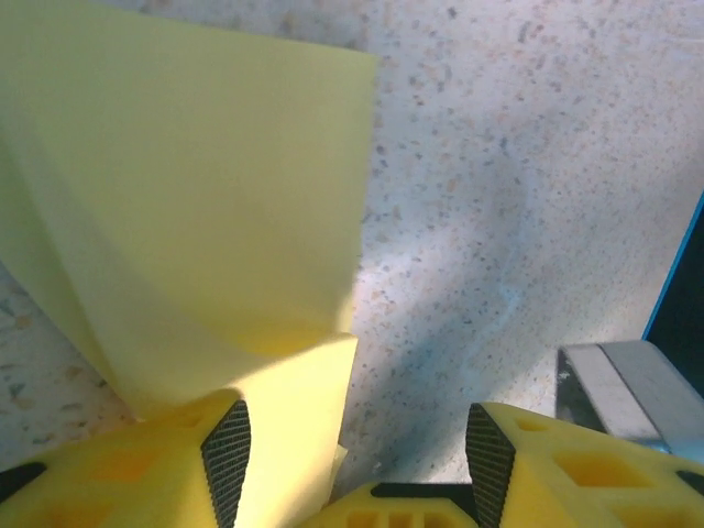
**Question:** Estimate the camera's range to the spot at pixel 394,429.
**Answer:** About 15.9 cm.

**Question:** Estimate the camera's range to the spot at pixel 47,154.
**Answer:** About 6.0 cm.

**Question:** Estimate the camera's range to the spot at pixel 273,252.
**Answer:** About 9.2 cm.

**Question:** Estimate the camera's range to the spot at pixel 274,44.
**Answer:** About 7.6 cm.

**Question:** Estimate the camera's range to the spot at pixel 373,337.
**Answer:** About 12.9 cm.

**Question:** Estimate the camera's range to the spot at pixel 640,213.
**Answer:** About 28.6 cm.

